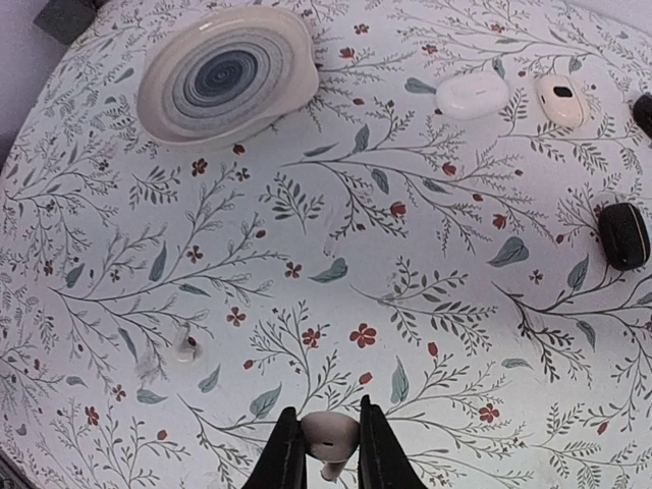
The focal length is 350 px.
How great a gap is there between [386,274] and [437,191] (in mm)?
74

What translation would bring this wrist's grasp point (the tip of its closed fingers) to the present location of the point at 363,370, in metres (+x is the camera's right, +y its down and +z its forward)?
(0.023, 0.034, 0.129)

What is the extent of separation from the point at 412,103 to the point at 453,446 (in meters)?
0.268

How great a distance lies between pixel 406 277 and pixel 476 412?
10.7 centimetres

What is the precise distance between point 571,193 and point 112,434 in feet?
1.432

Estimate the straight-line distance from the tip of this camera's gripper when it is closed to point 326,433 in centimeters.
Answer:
1.9

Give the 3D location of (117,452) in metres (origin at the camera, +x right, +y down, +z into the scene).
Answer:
(-0.182, 0.183, 0.225)

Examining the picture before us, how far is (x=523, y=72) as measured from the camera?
26.9 centimetres

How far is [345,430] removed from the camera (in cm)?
7.7

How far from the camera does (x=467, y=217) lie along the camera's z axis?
24.0 cm

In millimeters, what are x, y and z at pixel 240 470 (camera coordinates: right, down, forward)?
(-63, 167, 212)

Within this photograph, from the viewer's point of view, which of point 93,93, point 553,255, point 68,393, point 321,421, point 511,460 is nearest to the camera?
point 321,421

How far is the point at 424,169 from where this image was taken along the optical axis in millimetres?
256

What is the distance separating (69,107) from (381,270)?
1.487 feet

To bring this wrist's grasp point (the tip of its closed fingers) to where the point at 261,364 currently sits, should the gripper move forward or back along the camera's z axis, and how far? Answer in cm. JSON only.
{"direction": "forward", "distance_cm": 14.0}

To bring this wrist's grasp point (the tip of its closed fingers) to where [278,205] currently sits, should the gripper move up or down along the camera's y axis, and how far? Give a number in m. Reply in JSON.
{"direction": "up", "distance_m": 0.081}

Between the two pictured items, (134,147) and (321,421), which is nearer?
(321,421)

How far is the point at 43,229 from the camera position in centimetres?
30.5

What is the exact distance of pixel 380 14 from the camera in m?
0.313

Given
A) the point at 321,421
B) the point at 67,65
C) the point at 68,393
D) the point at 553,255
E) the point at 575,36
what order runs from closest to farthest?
the point at 321,421
the point at 553,255
the point at 68,393
the point at 575,36
the point at 67,65

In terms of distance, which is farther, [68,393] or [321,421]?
[68,393]

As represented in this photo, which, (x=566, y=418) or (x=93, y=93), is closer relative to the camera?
(x=566, y=418)

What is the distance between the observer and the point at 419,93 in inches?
10.88

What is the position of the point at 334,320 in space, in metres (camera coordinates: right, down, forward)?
(0.005, 0.054, 0.235)

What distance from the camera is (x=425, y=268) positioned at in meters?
0.235

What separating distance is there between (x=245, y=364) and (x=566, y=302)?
240mm

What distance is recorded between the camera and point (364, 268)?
0.793 ft
